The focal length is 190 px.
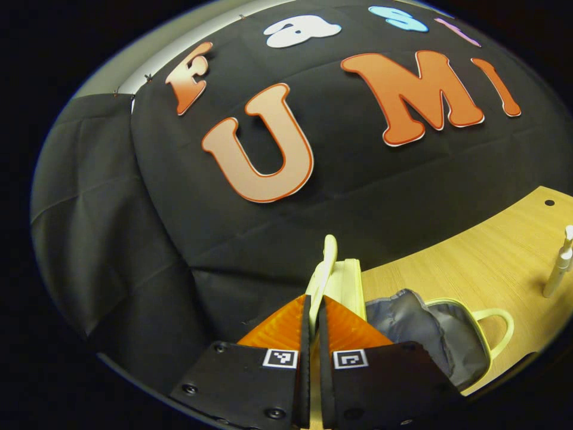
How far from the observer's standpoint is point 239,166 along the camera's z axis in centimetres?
50.9

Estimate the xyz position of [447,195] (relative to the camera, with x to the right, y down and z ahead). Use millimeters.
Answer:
(484, -71, 427)

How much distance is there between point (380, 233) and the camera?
51.2cm

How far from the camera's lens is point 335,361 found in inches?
2.14

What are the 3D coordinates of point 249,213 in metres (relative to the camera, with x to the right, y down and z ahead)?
(-0.112, -0.005, 0.565)

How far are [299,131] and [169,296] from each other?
2.334 feet

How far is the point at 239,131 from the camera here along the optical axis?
47.1 cm

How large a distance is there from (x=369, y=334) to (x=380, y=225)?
48.2cm

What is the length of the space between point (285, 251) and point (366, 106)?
0.528 m

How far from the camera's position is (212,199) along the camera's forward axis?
577 millimetres

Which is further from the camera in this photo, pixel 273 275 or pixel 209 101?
pixel 273 275

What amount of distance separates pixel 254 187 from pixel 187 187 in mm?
257

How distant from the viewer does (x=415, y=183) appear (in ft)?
1.426

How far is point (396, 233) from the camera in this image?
503 mm

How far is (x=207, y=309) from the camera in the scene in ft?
2.031

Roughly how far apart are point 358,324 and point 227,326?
72.0cm

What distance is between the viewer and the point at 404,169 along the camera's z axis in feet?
1.400

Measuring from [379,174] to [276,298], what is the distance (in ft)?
1.986

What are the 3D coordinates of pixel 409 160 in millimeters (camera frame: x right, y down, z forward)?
(324, -169, 415)

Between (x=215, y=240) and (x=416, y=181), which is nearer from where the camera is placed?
(x=416, y=181)

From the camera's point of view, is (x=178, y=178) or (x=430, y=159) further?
(x=178, y=178)
